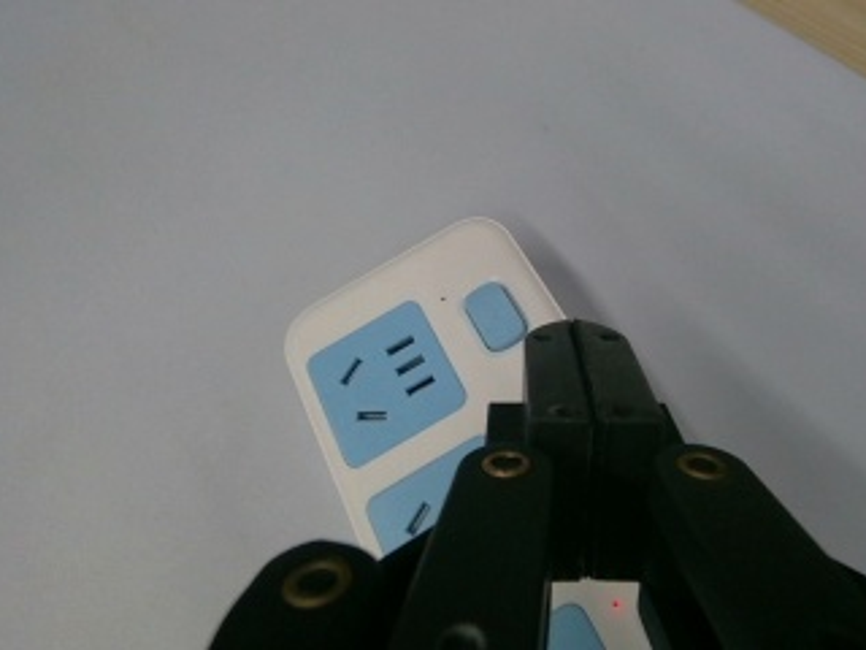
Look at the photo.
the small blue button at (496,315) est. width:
12mm.
